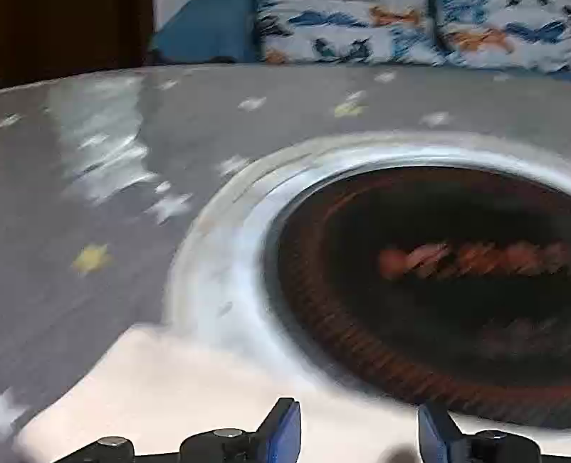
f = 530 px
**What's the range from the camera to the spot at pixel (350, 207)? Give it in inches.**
Estimated at 12.3 inches.

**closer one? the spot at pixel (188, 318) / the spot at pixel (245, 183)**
Pretty sure it's the spot at pixel (188, 318).

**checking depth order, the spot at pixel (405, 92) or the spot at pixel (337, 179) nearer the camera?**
It looks like the spot at pixel (337, 179) is nearer.

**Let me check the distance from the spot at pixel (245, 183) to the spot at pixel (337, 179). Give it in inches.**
Roughly 2.3 inches.

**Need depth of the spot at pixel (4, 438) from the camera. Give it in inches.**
Estimated at 7.0 inches.

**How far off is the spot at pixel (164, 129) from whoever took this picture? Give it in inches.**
Roughly 16.3 inches.

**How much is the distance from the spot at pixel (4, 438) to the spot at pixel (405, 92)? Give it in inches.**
I'd say 16.9 inches.

